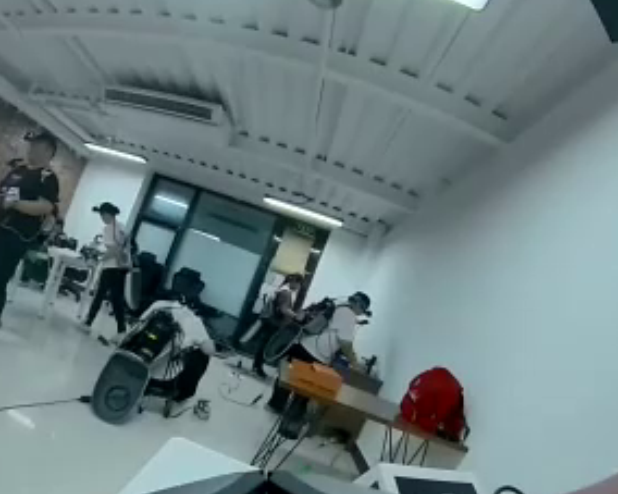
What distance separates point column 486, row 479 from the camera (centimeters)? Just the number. 112
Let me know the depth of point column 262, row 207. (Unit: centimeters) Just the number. 442
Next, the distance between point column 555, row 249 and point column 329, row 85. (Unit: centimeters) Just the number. 209
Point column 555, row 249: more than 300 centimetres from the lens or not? No.
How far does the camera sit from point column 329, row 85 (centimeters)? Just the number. 273
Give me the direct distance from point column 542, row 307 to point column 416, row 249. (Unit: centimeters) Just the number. 209
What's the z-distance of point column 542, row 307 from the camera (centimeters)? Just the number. 136
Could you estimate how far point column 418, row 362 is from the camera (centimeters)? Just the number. 230
